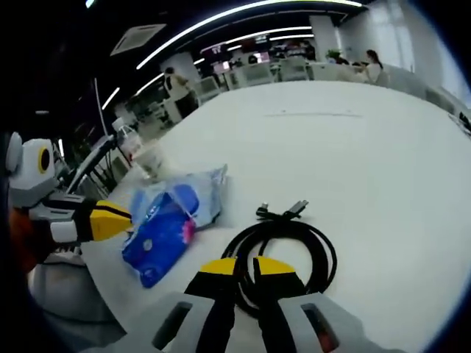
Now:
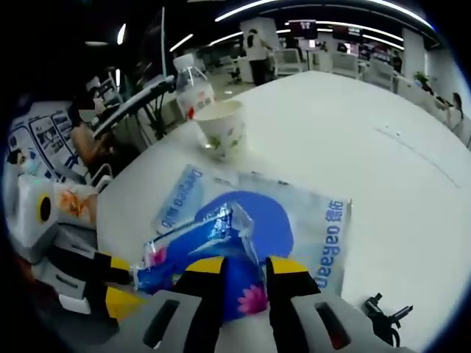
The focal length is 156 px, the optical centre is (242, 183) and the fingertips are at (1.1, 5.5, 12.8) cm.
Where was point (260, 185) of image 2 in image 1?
[177, 181]
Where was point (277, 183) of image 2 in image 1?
[186, 175]
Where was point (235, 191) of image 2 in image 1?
[165, 189]
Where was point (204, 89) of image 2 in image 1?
[134, 138]
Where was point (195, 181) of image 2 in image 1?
[142, 196]
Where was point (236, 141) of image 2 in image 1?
[160, 163]
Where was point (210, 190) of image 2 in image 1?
[152, 196]
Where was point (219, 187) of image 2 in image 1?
[156, 192]
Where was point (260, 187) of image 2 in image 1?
[177, 182]
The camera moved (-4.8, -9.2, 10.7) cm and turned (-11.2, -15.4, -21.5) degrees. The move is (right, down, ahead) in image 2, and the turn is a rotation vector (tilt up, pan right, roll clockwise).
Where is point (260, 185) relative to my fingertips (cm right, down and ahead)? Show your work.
Same point in image 1: (177, 181)
Lens distortion: small
Without the rotation = (177, 181) rotated by (11.2, 15.4, 21.5) degrees = (231, 136)
Shift in y = 136 - 185 = -49 px
Pixels from centre = 136 - 183 = -47 px
Depth = (focal length × move down - pixels from centre × move ahead) / shift = (156 × (-9.2) - (-47) × 10.7) / (-49) = (-1435.2 - (-502.9)) / (-49) = -932.3 / (-49) = 19.0 cm
Right of the camera = (x - centre x) × depth / focal length = (260 - 242) × 19.0 / 156 = 2.2 cm
Down from the camera = (y - centre y) × depth / focal length = (185 - 183) × 19.0 / 156 = 0.2 cm
Offset = (right, down, depth) - fingertips = (2.2, 0.2, 19.0) - (1.1, 5.5, 12.8) = (1.1, -5.3, 6.2) cm
If I closed now, would that point be between the fingertips? no
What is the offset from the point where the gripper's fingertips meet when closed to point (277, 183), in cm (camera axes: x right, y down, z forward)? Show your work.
Same point in image 1: (186, 175)
Lens distortion: small
Without the rotation = (186, 175) rotated by (11.2, 15.4, 21.5) degrees = (240, 133)
Shift in y = 133 - 183 = -50 px
Pixels from centre = 133 - 183 = -50 px
Depth = (focal length × move down - pixels from centre × move ahead) / shift = (156 × (-9.2) - (-50) × 10.7) / (-50) = (-1435.2 - (-535)) / (-50) = -900.2 / (-50) = 18.0 cm
Right of the camera = (x - centre x) × depth / focal length = (277 - 242) × 18.0 / 156 = 4.0 cm
Down from the camera = (y - centre y) × depth / focal length = (183 - 183) × 18.0 / 156 = 0.0 cm
Offset = (right, down, depth) - fingertips = (4.0, 0.0, 18.0) - (1.1, 5.5, 12.8) = (2.9, -5.5, 5.2) cm
If I closed now, would that point be between the fingertips? no
